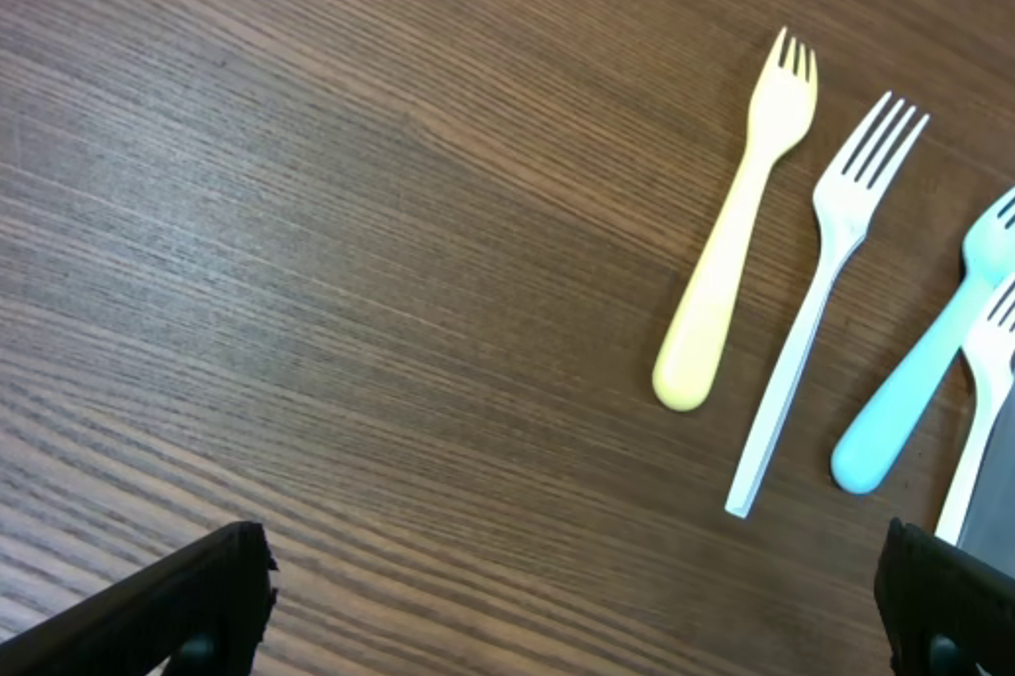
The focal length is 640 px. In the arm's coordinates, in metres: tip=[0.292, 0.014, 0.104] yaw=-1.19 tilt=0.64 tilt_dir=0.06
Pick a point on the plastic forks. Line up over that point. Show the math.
Plastic forks: at (818, 294)
Going straight down, the gripper lands at: (491, 482)
Error right in the image ≈ 0.124 m
Error up in the image ≈ 0.070 m
Image right, in the arm's axes = (cos(yaw), sin(yaw)) = (cos(-1.19), sin(-1.19)) = (0.372, -0.928)
Image up, in the arm's axes = (-sin(yaw), cos(yaw)) = (0.928, 0.372)
Move = error right × image right + error up × image up = 0.124 × (0.372, -0.928) + 0.070 × (0.928, 0.372) = (0.111, -0.089) m
Goal = tip + move = (0.292, 0.014) + (0.111, -0.089) = (0.403, -0.075) m
Length of the move = √(0.111² + (-0.089)²) = 0.142 m
Already lined up (within 0.02 m)? 0.142 ≥ 0.02, so no
